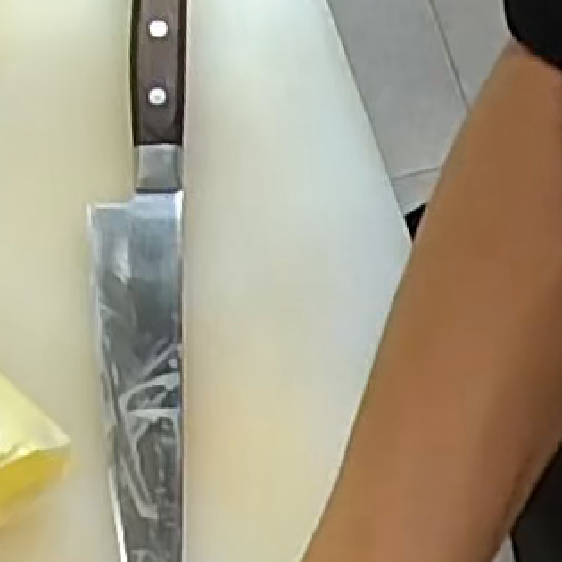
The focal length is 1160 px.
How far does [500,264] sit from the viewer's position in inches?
12.22

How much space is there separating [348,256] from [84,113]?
4.89 inches

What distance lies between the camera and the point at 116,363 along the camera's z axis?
46.3 centimetres

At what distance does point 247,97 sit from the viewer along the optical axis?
502 mm

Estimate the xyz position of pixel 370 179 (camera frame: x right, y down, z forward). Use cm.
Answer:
(3.8, -4.4, 50.7)

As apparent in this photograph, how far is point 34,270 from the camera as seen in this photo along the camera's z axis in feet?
1.588

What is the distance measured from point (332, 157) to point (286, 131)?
23 millimetres

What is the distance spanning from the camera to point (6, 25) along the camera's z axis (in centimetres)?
49.3

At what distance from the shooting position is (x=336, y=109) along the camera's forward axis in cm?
51.8

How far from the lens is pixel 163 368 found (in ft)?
1.520

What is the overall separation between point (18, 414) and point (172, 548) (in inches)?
3.41

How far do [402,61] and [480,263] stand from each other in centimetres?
113.1

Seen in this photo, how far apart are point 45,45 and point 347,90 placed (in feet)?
0.442

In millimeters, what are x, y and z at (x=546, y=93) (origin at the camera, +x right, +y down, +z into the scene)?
(69, -49, 316)

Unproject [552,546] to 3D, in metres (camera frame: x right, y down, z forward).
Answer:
(0.088, 0.087, 0.391)

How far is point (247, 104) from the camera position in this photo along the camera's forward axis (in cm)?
50.1

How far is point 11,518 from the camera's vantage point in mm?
444

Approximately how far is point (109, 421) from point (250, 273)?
8.3 cm
